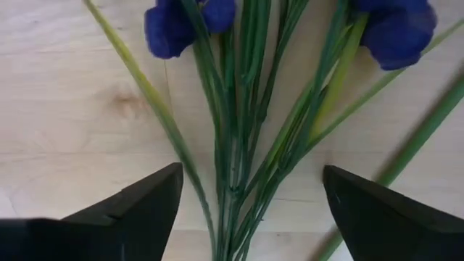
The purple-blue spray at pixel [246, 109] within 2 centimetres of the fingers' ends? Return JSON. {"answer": false}
